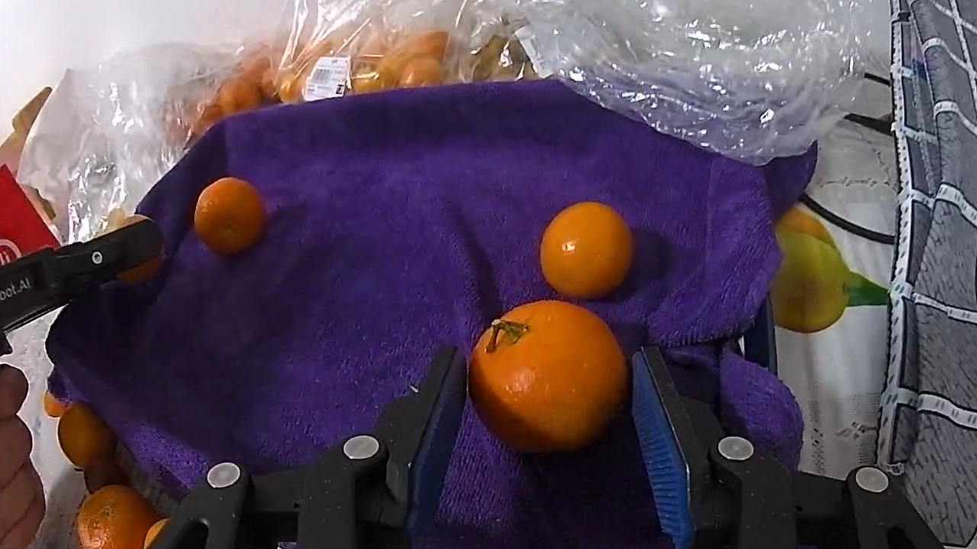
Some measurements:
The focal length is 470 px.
Q: open gripper how much for the oval orange fruit @ (548,368) (millimeters)? Roughly is fine. Leave out the unit.
A: 38
Q: In this picture, how far from the camera is the purple towel @ (412,206) (millimeters)? Roughly is fine. Leave out the unit.
A: 217
Q: What's the distance to the oval orange fruit @ (548,368) from the camera position (millimeters)? Roughly is fine. Leave out the unit.
A: 102
Q: Quick check: how far is the purple towel @ (412,206) from the oval orange fruit @ (548,368) (millimeters)? Roughly is fine. Leave out the unit.
A: 138
